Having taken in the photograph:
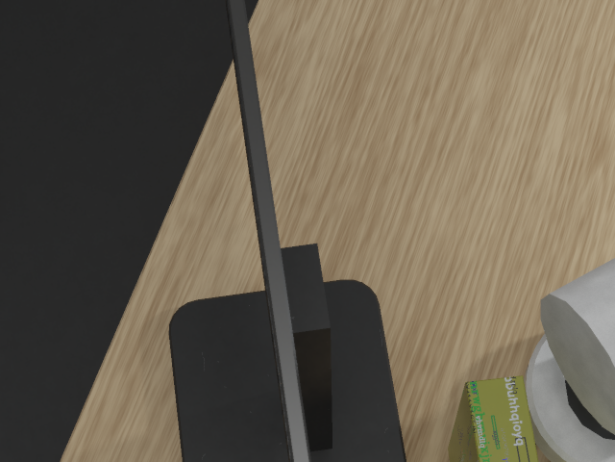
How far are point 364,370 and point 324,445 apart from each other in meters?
0.072

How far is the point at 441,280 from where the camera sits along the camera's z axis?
113.9 cm

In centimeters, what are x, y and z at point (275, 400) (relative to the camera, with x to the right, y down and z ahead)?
(-2.5, 13.2, 109.1)

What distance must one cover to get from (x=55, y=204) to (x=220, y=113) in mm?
741

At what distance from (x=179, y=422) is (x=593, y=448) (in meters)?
0.316

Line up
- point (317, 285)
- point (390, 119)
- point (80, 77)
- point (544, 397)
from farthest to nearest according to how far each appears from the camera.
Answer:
point (80, 77) > point (390, 119) > point (544, 397) > point (317, 285)

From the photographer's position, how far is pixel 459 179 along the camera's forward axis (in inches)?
46.29

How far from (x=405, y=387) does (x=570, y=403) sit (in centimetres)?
13.0

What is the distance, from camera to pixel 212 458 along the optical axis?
1.073 metres

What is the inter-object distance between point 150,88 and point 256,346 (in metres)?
0.921

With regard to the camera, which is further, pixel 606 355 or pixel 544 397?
pixel 544 397

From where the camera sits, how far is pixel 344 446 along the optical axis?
1.075 m

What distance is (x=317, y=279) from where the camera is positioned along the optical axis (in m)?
0.840

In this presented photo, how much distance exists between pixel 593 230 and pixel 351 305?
8.34 inches

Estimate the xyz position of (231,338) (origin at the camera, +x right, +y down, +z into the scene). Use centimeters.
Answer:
(-6.1, 8.5, 111.2)

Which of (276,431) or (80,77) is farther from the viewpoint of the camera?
(80,77)

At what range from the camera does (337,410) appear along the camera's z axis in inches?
42.78

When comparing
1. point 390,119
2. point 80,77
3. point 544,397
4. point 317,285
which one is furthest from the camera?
point 80,77

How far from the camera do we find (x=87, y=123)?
194.4cm

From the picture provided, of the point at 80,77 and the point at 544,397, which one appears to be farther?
the point at 80,77

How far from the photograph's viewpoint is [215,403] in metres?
1.091

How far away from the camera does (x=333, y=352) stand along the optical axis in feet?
3.627

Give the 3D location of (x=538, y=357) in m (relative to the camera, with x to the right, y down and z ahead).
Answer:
(0.177, 0.097, 1.074)
